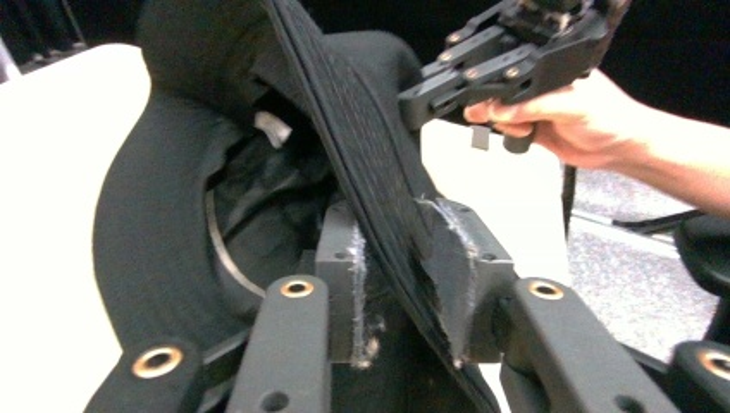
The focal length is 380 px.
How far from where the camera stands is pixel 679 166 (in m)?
0.276

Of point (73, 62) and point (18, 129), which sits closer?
point (18, 129)

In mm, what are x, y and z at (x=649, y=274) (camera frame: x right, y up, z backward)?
(922, -219, -1201)

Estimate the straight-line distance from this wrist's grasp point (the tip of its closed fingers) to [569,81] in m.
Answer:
0.184

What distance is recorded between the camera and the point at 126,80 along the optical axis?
1.464 ft

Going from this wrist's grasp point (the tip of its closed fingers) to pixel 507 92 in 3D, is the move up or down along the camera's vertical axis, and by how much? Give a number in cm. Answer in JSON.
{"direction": "up", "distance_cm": 7.6}

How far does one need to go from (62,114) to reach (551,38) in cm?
45.6

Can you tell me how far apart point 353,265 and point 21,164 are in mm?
388

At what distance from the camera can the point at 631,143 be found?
26.6 centimetres

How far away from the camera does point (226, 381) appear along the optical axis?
0.064 m

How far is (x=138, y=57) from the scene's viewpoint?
1.610 feet

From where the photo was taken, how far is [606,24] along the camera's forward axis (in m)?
0.220

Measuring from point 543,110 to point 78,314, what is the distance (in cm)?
31.9

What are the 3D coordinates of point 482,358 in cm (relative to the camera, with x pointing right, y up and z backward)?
(2.7, -3.5, -8.5)

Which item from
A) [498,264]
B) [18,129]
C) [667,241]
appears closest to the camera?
[498,264]

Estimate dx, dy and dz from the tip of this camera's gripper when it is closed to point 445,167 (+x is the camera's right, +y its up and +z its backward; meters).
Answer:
(0.070, 0.047, -0.261)

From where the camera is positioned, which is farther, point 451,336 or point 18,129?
point 18,129

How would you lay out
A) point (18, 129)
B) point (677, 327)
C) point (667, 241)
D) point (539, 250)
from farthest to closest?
point (667, 241) → point (677, 327) → point (18, 129) → point (539, 250)

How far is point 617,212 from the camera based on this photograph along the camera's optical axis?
55.32 inches

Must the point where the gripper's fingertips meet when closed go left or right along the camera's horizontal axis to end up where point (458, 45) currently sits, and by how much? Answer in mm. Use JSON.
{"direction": "right", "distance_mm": 53}

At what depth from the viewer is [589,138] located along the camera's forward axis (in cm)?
26.3

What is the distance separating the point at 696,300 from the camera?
1.143 meters

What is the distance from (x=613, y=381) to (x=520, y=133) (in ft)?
0.862

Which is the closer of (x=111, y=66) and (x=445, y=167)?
(x=445, y=167)

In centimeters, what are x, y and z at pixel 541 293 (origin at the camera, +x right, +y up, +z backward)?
(3.4, -1.7, -7.2)

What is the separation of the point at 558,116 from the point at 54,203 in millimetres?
382
